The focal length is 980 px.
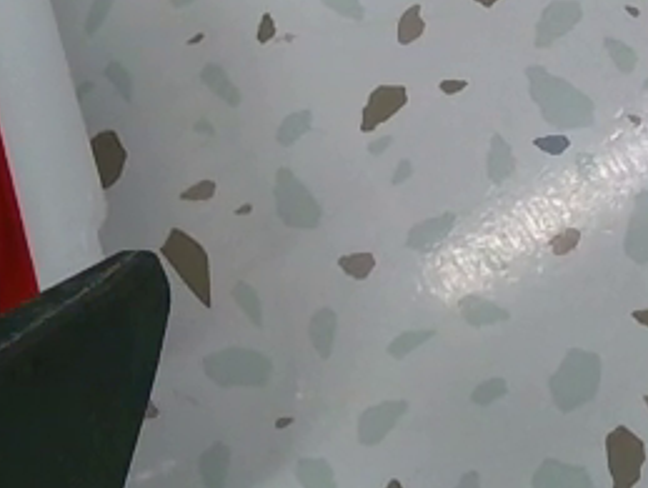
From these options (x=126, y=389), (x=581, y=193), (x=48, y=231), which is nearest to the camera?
(x=126, y=389)

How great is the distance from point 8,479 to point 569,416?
8.57 inches

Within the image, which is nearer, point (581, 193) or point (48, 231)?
point (48, 231)

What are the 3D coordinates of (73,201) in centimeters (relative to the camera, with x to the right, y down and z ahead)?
(-5.2, -1.0, 22.0)

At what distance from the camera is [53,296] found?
0.430 feet

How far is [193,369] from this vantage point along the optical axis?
1.040 ft

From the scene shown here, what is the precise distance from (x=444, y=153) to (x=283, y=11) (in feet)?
0.24

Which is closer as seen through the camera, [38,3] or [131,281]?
[131,281]

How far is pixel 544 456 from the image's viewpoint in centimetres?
29.9

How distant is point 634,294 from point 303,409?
108mm

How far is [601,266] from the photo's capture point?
0.994 feet

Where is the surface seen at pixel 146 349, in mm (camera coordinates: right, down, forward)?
(-25, 14, 149)

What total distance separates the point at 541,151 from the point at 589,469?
99 millimetres

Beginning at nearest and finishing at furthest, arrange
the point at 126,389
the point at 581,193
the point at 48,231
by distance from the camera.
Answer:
1. the point at 126,389
2. the point at 48,231
3. the point at 581,193

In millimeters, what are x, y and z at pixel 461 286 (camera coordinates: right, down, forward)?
(44, 13, 309)

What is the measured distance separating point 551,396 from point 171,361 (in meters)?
0.12

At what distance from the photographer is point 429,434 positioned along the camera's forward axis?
0.998 ft

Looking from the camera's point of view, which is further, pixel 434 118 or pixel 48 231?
pixel 434 118

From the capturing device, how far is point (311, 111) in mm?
323

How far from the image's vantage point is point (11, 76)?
0.738ft

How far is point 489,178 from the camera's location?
0.31m

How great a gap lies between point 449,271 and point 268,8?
107mm

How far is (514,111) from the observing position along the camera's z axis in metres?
0.31
